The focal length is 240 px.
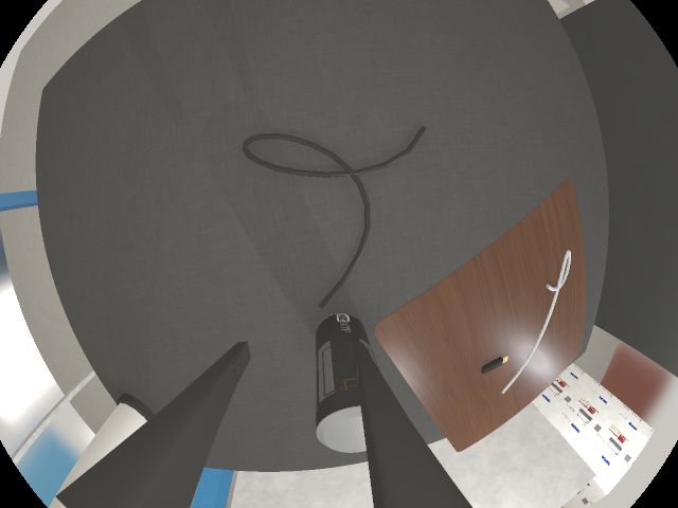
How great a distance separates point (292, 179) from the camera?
0.698ft

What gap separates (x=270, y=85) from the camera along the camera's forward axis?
18.9cm

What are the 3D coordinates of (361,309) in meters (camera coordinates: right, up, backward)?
(0.024, -0.058, -0.247)

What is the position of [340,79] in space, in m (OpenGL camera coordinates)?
(0.002, 0.171, -0.193)

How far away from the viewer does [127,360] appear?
0.242 meters

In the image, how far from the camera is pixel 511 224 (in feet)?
0.793

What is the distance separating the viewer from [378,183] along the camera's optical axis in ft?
0.722

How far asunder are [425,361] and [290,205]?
0.244 meters

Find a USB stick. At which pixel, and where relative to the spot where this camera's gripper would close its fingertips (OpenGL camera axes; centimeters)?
(494, 364), offset (25.3, -10.8, -15.0)

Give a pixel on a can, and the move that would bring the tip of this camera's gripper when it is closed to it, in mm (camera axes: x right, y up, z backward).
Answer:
[339,383], offset (23, -29, -13)

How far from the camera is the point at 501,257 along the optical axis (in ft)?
0.818

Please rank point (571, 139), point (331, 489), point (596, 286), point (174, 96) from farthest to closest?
point (331, 489), point (596, 286), point (571, 139), point (174, 96)

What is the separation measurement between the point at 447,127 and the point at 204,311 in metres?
0.330

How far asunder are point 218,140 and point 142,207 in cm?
11.8

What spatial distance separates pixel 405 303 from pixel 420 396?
0.522 feet

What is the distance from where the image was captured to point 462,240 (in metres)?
0.240

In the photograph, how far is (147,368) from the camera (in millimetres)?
247

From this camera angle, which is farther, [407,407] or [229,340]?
[407,407]

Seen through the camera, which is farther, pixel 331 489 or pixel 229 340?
pixel 331 489
